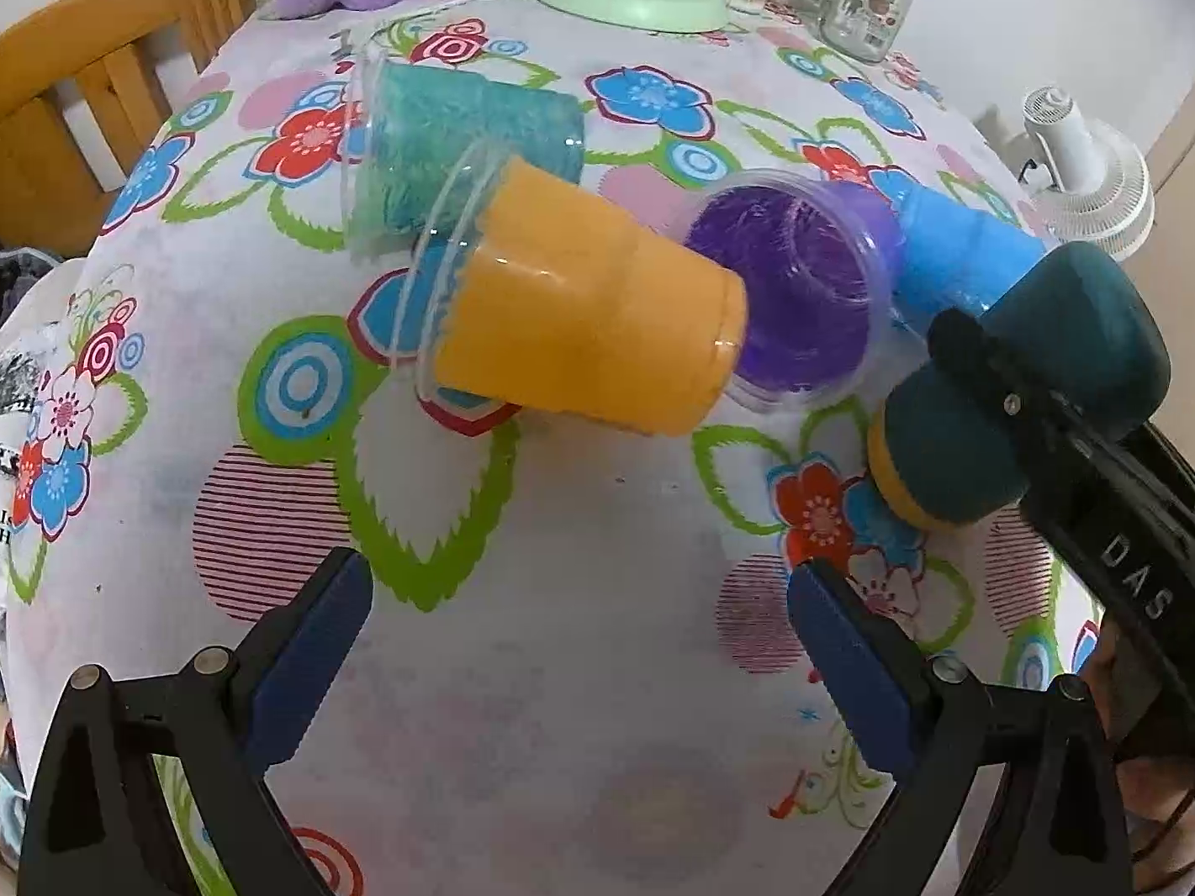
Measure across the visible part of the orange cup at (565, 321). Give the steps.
Real size ~ 5.7 cm
Opposite edges: (522, 405), (624, 211)
Size in the image = sqrt((624 - 522)**2 + (405 - 211)**2) = 219 px
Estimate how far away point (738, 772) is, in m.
0.120
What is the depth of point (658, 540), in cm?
15.1
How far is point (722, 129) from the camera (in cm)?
25.5
